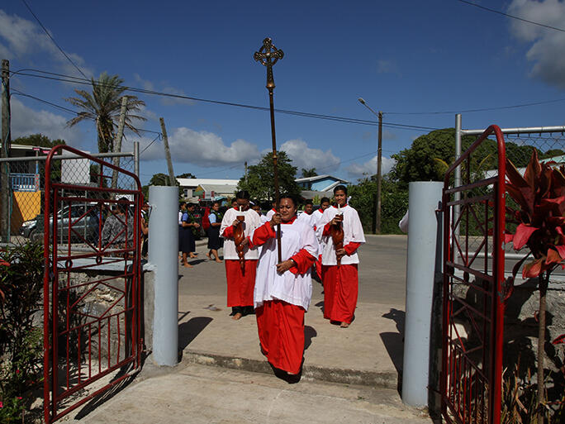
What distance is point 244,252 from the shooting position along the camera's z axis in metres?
6.56

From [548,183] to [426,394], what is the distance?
6.87 ft

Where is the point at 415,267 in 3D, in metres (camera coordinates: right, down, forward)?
(1.15, 0.48, 3.74)

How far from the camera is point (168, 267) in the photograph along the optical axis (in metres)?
4.60

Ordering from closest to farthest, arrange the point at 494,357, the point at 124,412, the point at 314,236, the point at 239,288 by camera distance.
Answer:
1. the point at 494,357
2. the point at 124,412
3. the point at 314,236
4. the point at 239,288

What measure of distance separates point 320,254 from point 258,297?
3018mm

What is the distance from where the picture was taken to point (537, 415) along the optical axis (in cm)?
311

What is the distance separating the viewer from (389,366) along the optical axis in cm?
434

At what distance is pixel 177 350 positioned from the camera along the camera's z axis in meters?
4.74

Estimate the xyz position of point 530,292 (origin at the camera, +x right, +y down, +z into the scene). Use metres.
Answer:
(2.21, 0.72, 3.87)

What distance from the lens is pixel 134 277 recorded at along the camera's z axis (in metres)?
4.48

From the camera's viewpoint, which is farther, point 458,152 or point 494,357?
point 458,152

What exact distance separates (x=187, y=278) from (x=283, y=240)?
244 inches

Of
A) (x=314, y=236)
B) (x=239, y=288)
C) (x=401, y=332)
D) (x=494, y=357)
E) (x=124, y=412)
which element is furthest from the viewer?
(x=239, y=288)

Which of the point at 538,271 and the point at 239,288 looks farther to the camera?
the point at 239,288

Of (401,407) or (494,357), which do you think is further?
(401,407)

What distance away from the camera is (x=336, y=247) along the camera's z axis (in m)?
6.21

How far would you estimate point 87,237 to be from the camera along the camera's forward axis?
22.4 ft

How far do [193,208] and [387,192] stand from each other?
13627mm

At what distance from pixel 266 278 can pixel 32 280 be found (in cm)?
236

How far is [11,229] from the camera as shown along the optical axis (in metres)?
5.62

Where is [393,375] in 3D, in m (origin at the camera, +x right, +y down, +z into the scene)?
(1.08, 1.59, 4.18)

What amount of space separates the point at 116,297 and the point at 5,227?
1.90m
